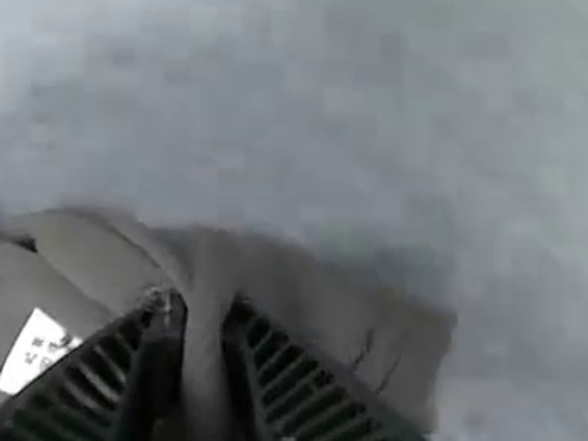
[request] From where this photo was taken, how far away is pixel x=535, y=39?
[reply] It's 26.7 centimetres away.
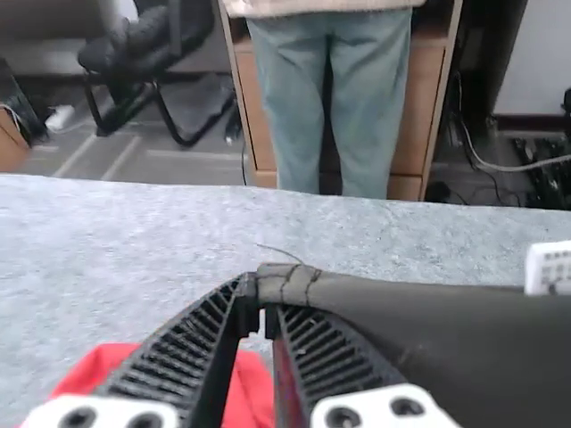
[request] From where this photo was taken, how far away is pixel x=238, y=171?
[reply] It's 161.0 centimetres away.
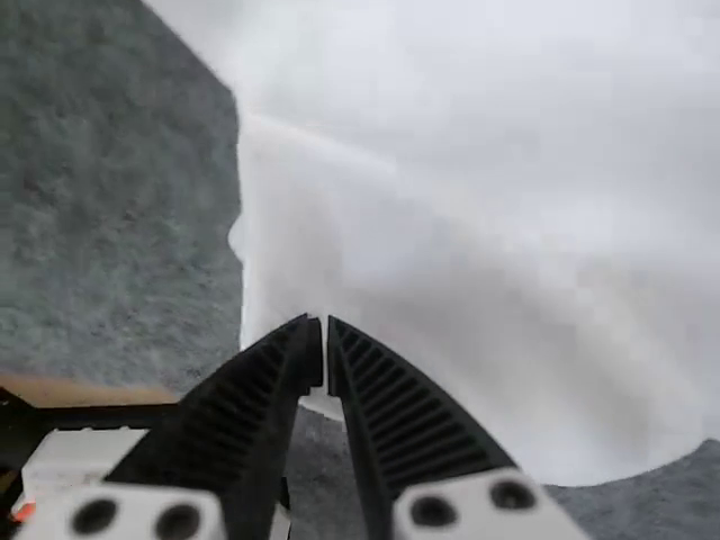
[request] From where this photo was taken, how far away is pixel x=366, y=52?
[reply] It's 10.3 centimetres away.
